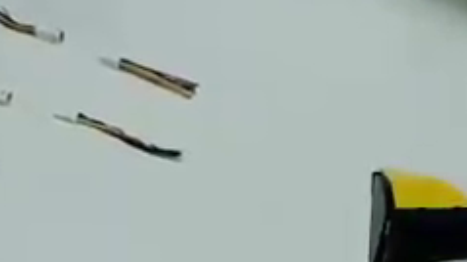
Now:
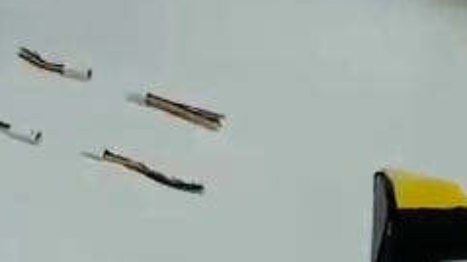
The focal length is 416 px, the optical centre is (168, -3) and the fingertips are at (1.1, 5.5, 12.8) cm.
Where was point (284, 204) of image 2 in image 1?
[261, 175]
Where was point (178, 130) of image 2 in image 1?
[153, 96]
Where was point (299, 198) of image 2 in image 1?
[276, 170]
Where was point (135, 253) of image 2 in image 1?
[113, 220]
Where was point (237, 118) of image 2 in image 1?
[211, 87]
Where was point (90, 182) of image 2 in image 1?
[64, 146]
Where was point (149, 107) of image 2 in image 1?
[122, 71]
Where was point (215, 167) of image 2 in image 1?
[192, 134]
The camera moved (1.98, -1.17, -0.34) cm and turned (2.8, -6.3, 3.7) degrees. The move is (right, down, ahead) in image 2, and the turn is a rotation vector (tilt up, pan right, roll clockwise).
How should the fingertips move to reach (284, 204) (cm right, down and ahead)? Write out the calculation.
Same point in image 1: (261, 175)
Lens distortion: too large to triangulate
Depth by eye ≈ 23.9 cm
Right of the camera ≈ 7.5 cm
Down from the camera ≈ 13.5 cm
From the fingertips = (right, down, depth) − fingertips = (7.5, 13.5, 23.9) − (1.1, 5.5, 12.8) = (6.4, 8.0, 11.1) cm
Is that point where the fingertips would close? no
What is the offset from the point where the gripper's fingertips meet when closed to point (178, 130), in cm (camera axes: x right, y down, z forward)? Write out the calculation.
Same point in image 1: (153, 96)
Lens distortion: small
Corrected for the turn = (153, 96) rotated by (-2.8, 6.3, -3.7) degrees = (206, 117)
Shift in x = 206 − 178 = 28 px
Pixels from centre = 206 − 168 = 38 px
Depth = (focal length × move right − pixels from centre × move ahead) ÷ shift = (416 × 1.98 − 38 × (-0.34)) ÷ 28 = (823.68 − (-12.92)) ÷ 28 = 836.6 ÷ 28 = 29.9 cm
Right of the camera ≈ 0.7 cm
Down from the camera ≈ 9.9 cm
From the fingertips = (right, down, depth) − fingertips = (0.7, 9.9, 29.9) − (1.1, 5.5, 12.8) = (-0.4, 4.4, 17.1) cm
Is that point where the fingertips would close? no
